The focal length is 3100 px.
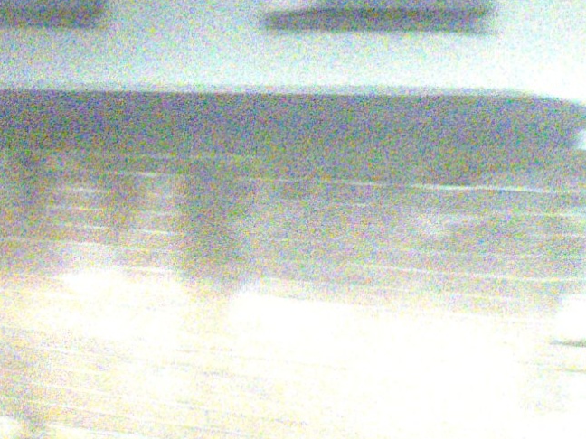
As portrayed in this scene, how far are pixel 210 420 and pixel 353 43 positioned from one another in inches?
75.4

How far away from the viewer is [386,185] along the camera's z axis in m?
9.59

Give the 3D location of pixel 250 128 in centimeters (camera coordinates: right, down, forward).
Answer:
(-16, -35, 1210)

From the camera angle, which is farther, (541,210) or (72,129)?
(72,129)

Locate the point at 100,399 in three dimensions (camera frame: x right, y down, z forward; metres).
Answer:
(-0.67, 0.62, 10.78)

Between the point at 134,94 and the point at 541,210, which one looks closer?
the point at 541,210

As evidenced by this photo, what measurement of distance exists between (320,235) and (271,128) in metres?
2.22

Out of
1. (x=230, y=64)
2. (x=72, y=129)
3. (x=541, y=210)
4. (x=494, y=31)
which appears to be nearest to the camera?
(x=541, y=210)

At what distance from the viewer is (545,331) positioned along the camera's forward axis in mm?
9030

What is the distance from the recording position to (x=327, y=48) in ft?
38.6

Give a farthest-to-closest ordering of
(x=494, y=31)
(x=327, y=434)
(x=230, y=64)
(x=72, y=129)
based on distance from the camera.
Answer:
(x=72, y=129)
(x=230, y=64)
(x=494, y=31)
(x=327, y=434)

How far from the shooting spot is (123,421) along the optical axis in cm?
1063

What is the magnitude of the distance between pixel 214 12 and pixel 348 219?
2.75m

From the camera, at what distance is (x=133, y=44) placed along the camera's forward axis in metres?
12.7

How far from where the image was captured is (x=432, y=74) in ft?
37.0

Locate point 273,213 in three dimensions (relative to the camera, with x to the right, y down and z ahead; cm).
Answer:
(-6, -2, 999)

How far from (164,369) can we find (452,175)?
1.63 meters

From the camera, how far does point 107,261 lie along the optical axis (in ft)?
35.0

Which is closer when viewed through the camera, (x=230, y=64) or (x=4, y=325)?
(x=4, y=325)

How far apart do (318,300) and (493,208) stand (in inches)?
34.3

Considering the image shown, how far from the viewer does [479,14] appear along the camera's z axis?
36.8ft

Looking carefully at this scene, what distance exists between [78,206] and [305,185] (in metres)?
1.30

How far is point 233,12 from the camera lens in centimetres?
1216
